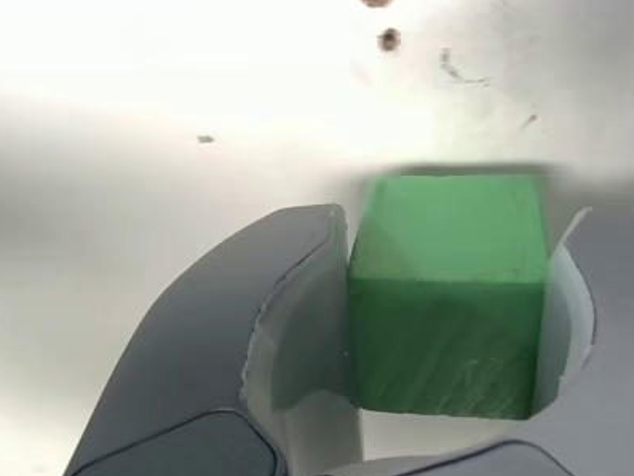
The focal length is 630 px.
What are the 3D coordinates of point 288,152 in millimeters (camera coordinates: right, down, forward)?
(-8, -24, 177)

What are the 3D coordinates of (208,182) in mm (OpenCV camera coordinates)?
(-32, -16, 189)

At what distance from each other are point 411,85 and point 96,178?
4.02 inches

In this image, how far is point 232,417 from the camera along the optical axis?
75 mm

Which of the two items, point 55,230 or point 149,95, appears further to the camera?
point 55,230

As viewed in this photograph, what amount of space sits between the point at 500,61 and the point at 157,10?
87mm

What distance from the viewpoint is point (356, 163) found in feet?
0.569

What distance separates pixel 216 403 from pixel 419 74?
107 mm

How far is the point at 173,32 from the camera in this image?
0.166 metres

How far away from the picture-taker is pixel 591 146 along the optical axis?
0.507 ft

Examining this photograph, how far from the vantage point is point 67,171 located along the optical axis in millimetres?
199

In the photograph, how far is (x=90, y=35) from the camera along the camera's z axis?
0.172m

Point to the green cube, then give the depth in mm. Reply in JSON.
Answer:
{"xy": [447, 349], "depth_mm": 119}

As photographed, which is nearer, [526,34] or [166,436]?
[166,436]

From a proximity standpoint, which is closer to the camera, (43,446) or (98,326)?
(98,326)

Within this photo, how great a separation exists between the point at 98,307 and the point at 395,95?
0.449 ft

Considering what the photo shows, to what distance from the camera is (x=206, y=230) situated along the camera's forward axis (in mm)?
199

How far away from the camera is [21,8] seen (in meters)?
0.172
